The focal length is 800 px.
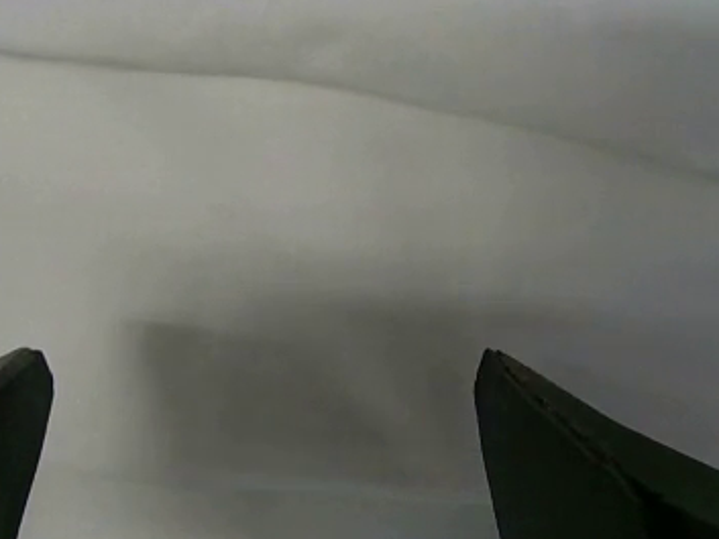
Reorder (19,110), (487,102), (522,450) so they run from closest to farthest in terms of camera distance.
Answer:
(522,450)
(487,102)
(19,110)

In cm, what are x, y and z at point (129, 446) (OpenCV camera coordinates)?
(-5.7, 4.4, 19.3)

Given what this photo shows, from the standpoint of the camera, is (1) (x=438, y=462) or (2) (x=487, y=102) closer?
(2) (x=487, y=102)

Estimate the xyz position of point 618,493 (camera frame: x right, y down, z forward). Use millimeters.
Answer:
(28, 24, 88)

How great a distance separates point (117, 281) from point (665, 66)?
0.387ft

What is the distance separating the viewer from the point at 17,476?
12.7 cm

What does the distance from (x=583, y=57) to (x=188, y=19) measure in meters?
0.072

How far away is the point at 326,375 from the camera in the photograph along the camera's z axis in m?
0.172

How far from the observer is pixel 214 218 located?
16.4 centimetres

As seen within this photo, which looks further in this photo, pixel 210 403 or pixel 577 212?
pixel 210 403

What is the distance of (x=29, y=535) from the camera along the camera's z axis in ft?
0.705

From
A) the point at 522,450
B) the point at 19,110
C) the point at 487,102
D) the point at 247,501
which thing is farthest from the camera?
the point at 247,501

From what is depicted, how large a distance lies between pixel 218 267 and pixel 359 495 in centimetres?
6.2

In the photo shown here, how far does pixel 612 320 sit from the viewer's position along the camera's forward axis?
0.153 meters

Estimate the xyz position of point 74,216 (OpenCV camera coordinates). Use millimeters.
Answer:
(-63, -12, 172)

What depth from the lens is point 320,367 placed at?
6.76 inches

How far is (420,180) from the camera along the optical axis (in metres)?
0.152

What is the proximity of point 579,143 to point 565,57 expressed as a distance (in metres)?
0.015

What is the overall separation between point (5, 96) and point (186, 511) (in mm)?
108

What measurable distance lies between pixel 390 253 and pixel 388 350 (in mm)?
22

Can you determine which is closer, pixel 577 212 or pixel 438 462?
pixel 577 212

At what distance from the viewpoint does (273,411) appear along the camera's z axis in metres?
0.179

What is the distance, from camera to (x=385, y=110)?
0.486 feet
